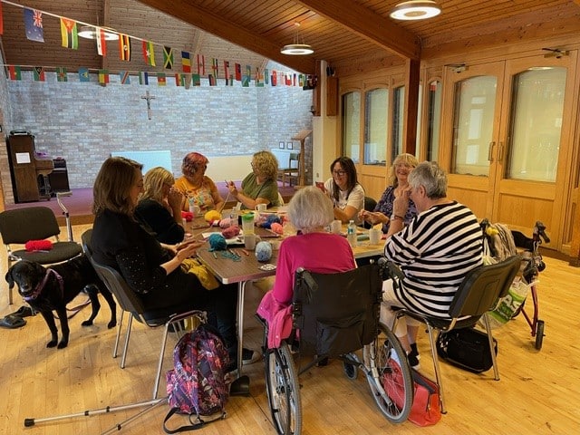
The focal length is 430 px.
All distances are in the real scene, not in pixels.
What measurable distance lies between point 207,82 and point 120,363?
8798mm

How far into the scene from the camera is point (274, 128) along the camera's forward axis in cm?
1030

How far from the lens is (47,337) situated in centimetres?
285

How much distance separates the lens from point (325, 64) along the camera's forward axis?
25.6 feet

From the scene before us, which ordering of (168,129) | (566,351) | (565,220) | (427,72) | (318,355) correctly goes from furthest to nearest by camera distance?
1. (168,129)
2. (427,72)
3. (565,220)
4. (566,351)
5. (318,355)

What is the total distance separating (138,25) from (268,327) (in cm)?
774

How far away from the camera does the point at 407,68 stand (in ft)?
19.5

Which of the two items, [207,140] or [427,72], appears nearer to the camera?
[427,72]

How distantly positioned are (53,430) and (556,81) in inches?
207

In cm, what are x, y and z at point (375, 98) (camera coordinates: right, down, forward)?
(145, -201, 723)

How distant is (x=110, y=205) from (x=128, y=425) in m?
1.01

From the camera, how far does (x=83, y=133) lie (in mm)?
9312

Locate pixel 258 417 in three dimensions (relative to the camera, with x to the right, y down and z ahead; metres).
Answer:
(-0.15, 0.94, 2.00)

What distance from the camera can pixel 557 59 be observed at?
14.4 ft

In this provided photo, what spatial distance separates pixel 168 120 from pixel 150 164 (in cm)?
112

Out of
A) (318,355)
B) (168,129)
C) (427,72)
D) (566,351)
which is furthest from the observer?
(168,129)

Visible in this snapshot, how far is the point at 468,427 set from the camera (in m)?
1.92

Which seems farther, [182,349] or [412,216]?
[412,216]

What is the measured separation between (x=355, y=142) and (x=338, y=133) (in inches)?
16.9

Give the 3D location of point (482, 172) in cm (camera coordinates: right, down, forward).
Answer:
(245, -57, 544)

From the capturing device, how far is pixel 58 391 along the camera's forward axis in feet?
7.38

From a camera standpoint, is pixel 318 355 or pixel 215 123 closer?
pixel 318 355

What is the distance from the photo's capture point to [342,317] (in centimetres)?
172
